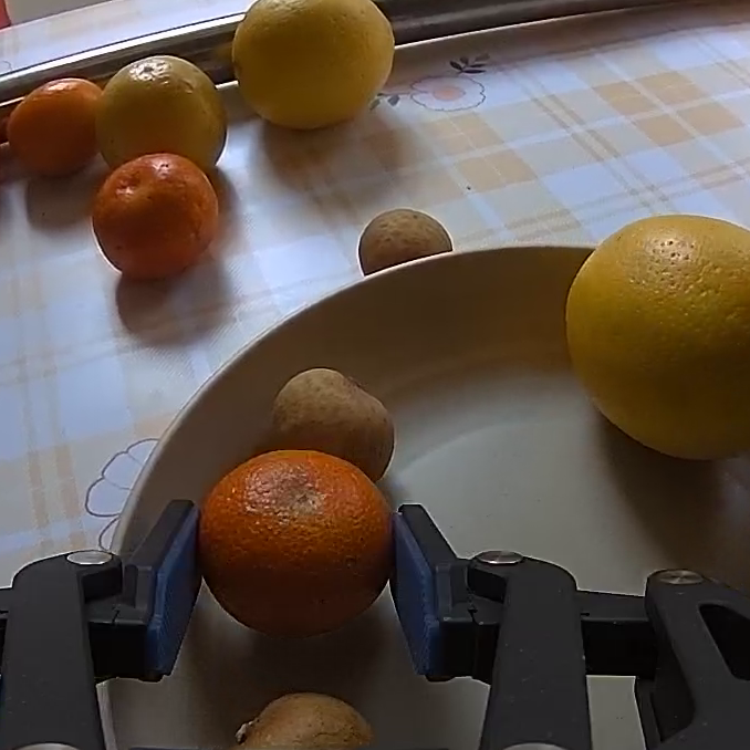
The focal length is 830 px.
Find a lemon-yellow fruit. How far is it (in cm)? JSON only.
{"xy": [314, 54], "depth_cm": 28.4}
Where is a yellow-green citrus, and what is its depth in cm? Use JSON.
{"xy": [160, 113], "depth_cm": 26.9}
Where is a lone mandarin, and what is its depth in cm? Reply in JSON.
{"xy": [154, 215], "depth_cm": 24.0}
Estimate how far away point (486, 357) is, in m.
0.212
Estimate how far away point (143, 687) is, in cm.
14.2
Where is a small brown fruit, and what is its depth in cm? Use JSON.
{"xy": [330, 420], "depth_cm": 18.0}
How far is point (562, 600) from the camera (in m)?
0.091
